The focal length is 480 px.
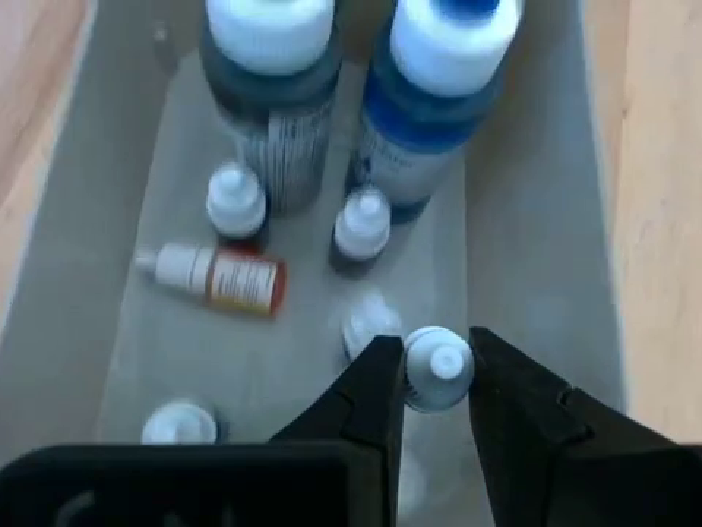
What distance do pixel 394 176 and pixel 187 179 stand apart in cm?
8.4

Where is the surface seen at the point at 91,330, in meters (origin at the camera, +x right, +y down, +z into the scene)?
(-0.078, 0.020, 0.149)

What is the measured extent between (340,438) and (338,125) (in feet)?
0.521

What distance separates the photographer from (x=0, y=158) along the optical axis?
0.178 metres

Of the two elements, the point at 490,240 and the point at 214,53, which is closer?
the point at 214,53

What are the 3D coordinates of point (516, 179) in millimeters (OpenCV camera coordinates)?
(55, -28, 151)

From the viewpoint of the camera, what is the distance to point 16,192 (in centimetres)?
17.5

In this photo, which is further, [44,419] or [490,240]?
[490,240]

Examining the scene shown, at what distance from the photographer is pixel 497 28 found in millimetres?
99

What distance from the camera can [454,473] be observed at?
0.162 m

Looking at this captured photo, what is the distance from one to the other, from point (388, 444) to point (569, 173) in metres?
0.097

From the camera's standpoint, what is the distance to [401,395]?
0.264 feet

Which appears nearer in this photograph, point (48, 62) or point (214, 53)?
point (214, 53)

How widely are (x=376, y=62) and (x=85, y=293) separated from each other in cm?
10.7

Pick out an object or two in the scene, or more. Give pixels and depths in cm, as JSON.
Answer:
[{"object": "small white-capped bottle", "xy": [438, 365], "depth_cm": 9.1}]

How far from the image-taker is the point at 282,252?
0.586 ft

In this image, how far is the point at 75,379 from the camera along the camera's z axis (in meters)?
0.144

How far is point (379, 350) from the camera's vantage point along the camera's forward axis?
3.60 inches
